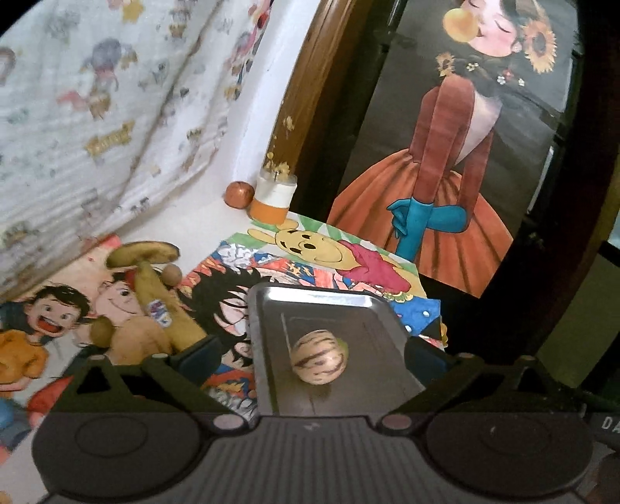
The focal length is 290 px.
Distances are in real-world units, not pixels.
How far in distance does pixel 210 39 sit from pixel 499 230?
91.9 cm

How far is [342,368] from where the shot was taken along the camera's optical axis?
0.26 metres

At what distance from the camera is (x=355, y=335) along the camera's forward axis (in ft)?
1.16

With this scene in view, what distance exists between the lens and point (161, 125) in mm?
326

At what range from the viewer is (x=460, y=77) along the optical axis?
625mm

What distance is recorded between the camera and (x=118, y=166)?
264mm

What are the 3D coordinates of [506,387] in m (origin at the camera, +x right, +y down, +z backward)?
(0.058, 0.035, -0.066)

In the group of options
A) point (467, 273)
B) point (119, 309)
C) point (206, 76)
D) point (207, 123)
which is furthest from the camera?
point (467, 273)

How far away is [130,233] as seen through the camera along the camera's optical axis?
14.72 inches

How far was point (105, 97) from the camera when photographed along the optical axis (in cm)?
19.3

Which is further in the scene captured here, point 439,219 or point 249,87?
point 439,219

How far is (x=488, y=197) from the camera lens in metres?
0.75

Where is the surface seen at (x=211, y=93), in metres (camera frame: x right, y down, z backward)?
(-0.158, -0.275, -0.369)

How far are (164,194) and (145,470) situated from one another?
42.5cm

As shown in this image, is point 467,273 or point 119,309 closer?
point 119,309

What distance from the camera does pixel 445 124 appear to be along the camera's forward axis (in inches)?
27.50

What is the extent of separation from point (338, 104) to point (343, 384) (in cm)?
76.3

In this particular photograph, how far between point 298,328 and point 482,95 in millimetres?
840

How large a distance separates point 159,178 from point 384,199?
0.65 meters

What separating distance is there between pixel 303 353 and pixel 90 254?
0.963 feet

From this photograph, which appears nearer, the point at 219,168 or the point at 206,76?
the point at 206,76

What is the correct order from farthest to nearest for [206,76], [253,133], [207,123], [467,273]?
[467,273]
[253,133]
[207,123]
[206,76]

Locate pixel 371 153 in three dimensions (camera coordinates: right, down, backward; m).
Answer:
(0.175, -0.338, -0.784)
